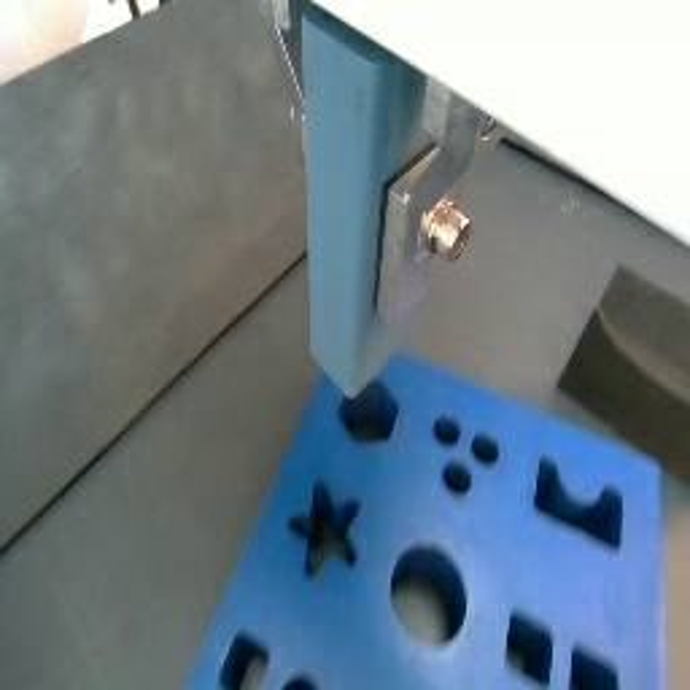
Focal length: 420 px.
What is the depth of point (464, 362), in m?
0.378
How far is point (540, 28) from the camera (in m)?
0.063
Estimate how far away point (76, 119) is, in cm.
33.0
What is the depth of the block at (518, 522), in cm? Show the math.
True span ≈ 24.7 cm
Edges: (257, 522), (661, 522)
Span in pixels = 661 − 257 = 404 px
Distance from the camera = focal length × true span ÷ span in pixels = 420 × 24.7 ÷ 404 = 25.7 cm
